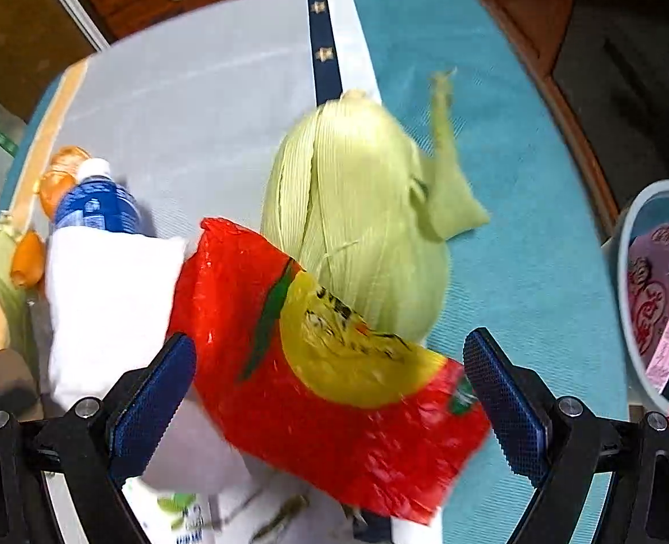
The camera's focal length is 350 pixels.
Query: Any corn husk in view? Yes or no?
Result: yes
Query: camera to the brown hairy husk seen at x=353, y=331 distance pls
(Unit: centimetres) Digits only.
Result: brown hairy husk not visible
